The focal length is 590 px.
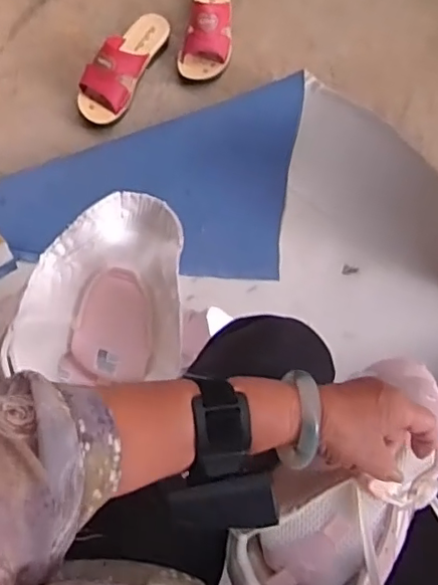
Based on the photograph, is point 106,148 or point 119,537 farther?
point 106,148

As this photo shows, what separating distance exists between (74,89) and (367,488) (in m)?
0.834

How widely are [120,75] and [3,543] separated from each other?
0.901m

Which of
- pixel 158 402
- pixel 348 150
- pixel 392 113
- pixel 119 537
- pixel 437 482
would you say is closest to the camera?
pixel 158 402

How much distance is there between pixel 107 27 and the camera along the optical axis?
1.116 meters

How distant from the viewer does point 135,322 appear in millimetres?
559

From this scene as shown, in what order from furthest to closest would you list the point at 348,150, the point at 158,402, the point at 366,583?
1. the point at 348,150
2. the point at 366,583
3. the point at 158,402

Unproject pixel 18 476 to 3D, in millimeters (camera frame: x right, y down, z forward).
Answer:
(-105, 96, 297)

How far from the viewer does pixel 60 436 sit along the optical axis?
0.317m

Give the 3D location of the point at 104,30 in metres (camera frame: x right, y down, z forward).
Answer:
(-0.216, -0.492, 1.115)

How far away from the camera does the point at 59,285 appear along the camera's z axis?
0.552 m

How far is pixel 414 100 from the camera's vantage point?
1123 millimetres

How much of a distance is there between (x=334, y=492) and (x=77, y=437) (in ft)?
0.796

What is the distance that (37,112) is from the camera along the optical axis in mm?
1026

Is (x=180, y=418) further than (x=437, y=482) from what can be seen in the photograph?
No

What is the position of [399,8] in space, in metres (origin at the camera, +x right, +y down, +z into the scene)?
(0.344, -0.544, 1.180)

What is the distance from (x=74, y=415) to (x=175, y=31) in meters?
0.930

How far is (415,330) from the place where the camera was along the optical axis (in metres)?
0.928

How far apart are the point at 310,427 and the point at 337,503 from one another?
0.126 metres

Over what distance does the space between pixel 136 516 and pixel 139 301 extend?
1.028 ft

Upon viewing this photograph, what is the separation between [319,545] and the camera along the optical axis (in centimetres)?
46.7

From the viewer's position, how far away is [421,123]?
108.2 cm

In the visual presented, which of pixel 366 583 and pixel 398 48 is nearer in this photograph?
pixel 366 583
